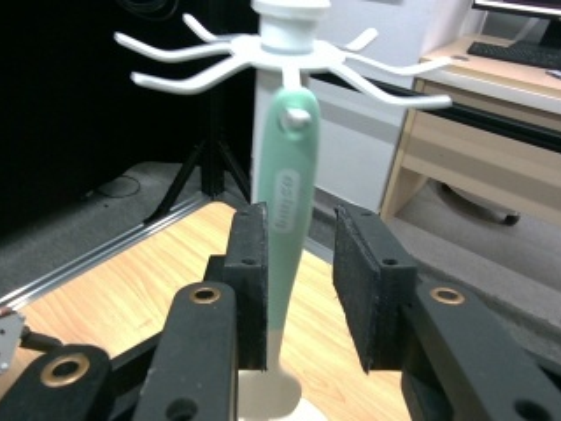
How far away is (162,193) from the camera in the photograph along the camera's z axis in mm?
1774

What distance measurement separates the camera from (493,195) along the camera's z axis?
4.408ft

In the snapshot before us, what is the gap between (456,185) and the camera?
55.41 inches

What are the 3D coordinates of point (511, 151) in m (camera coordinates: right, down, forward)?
(0.744, -0.190, 1.246)

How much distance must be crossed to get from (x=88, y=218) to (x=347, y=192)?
1110 mm

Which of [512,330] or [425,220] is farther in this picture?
[425,220]

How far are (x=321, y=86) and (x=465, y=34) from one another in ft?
2.003

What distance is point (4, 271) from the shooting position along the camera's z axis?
4.273 feet

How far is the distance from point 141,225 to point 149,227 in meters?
0.038

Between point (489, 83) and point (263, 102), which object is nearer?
point (263, 102)

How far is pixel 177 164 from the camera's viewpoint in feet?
6.541

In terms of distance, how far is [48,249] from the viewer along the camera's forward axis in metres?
1.403

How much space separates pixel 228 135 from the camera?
1726 mm

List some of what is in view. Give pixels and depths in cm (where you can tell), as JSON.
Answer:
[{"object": "wooden table", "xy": [127, 290], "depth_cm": 56.4}, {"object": "white stand", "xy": [284, 41], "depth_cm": 12.1}, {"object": "green-handled utensil", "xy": [284, 218]}]

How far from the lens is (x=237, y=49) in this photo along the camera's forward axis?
125 mm

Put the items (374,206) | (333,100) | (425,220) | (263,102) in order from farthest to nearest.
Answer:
(425,220)
(374,206)
(333,100)
(263,102)

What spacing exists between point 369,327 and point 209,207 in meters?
0.688

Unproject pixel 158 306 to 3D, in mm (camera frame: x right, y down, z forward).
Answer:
(-176, 138, 546)
